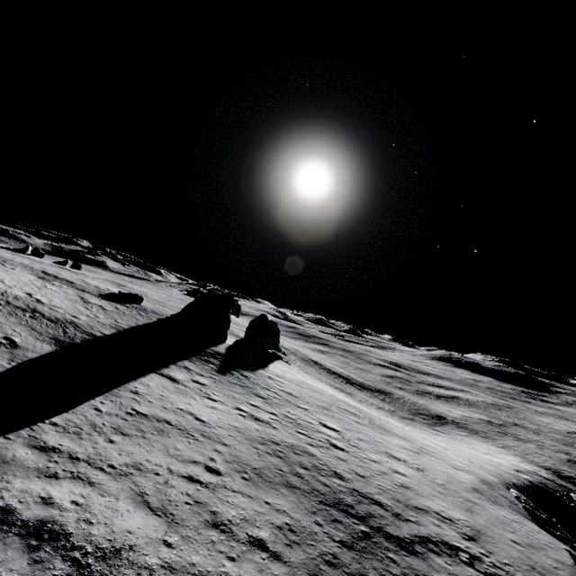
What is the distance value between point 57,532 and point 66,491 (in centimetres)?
145

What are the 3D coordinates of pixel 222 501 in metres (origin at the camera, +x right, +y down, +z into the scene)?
(-2.24, 7.34, 9.89)

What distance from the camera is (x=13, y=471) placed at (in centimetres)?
842

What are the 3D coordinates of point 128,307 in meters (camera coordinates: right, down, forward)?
(-19.40, 2.35, 34.97)

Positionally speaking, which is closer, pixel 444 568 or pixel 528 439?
pixel 444 568

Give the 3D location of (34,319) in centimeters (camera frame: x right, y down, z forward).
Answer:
(-1729, 218, 1966)

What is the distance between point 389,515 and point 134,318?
28.6m

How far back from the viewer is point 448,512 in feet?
46.9

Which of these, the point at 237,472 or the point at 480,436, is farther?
the point at 480,436

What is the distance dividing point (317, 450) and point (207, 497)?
7701 millimetres

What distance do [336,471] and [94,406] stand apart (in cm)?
1189

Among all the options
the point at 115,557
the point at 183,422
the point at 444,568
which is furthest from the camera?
the point at 183,422

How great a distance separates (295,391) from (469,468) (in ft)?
54.8

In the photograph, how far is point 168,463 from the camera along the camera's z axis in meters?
10.9

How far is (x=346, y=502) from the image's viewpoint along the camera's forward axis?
1221 cm

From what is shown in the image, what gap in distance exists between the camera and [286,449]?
14.8 meters

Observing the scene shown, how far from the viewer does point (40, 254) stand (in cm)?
6350

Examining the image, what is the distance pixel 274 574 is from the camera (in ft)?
25.9

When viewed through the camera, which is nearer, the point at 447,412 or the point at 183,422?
the point at 183,422

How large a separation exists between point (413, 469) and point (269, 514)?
1251cm

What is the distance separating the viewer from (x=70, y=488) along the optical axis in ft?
27.9

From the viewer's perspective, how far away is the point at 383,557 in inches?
388

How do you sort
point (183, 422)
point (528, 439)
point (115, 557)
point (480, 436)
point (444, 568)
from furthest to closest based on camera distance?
1. point (528, 439)
2. point (480, 436)
3. point (183, 422)
4. point (444, 568)
5. point (115, 557)
